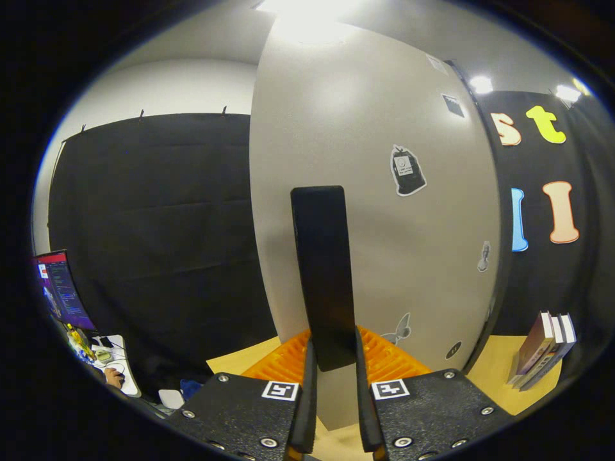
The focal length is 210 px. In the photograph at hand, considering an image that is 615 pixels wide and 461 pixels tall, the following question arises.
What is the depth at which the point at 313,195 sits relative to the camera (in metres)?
0.110

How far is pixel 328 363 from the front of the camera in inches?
4.67

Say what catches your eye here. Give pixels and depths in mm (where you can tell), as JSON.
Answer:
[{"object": "light wooden table", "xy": [493, 371]}, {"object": "orange ribbed rack", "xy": [388, 361]}, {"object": "monitor", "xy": [61, 291]}, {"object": "cabinet door", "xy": [385, 192]}, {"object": "tall dark handle", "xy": [323, 269], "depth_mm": 113}]

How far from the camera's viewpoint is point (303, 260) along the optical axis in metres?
0.111

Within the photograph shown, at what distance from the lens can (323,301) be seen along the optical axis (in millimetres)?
115

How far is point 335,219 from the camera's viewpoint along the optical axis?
11.2cm

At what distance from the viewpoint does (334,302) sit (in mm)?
116

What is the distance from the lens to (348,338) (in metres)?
0.120
